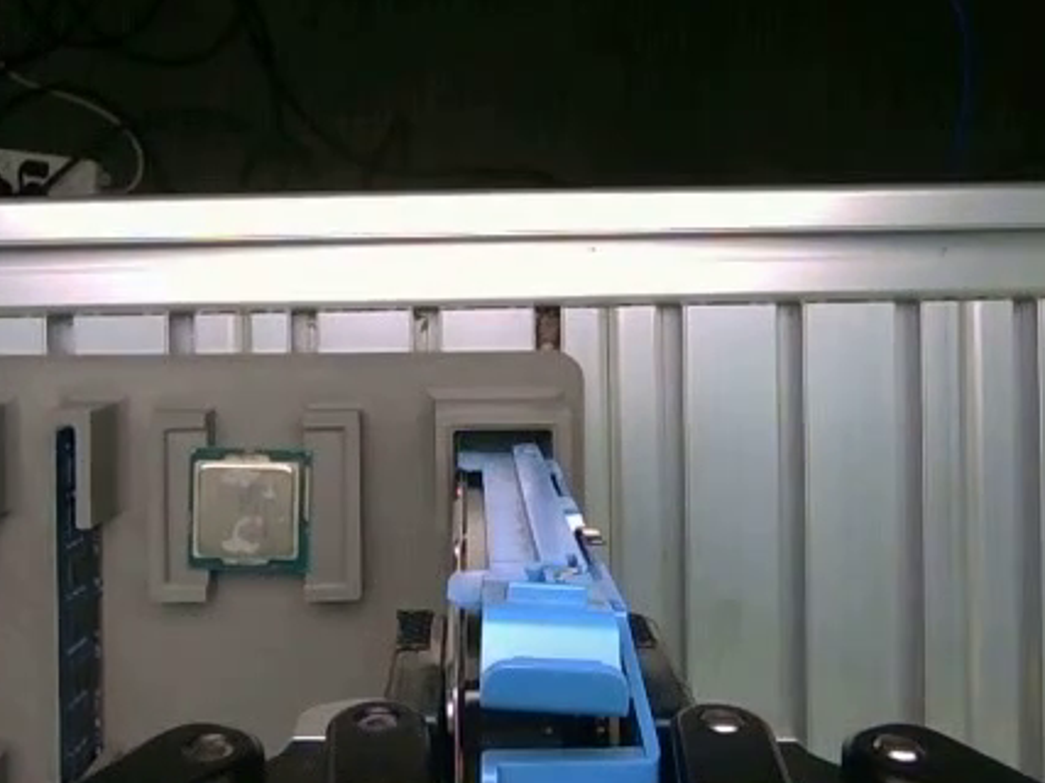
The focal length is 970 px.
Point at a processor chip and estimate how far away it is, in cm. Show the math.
Location: (248, 493)
Edges: (246, 570), (250, 452)
Apparent size = sqrt((250 - 246)^2 + (570 - 452)^2) = 118 px
Real size: about 3.6 cm
Depth = focal length * real size / apparent size = 970 * 3.6 / 118 = 29.6 cm
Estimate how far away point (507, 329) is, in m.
0.319
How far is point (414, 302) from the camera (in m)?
0.319
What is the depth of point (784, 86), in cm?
117.5
